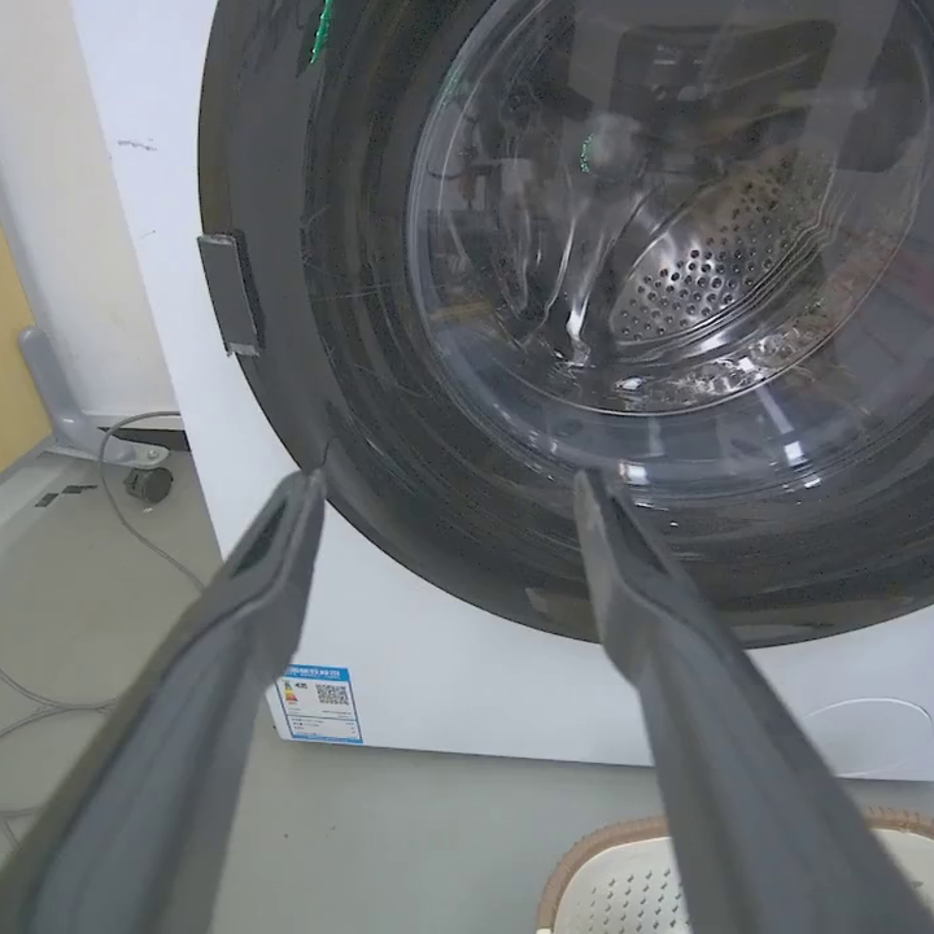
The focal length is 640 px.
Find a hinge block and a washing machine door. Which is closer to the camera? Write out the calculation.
Hinge block: at (232, 292), depth: about 31.3 cm
Washing machine door: at (728, 258), depth: about 36.5 cm
Compare the depths: 31.3 < 36.5
Closer: hinge block
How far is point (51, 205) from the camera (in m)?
0.89
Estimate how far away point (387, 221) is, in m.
0.33
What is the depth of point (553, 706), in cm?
51.9
